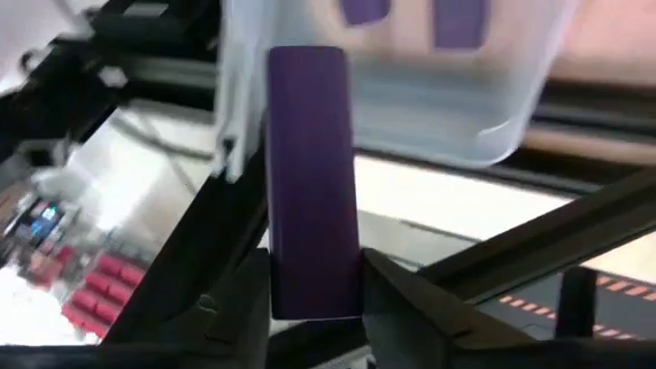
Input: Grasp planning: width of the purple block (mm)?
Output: 24 mm
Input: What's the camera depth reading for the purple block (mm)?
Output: 104 mm
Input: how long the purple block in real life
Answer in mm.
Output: 77 mm
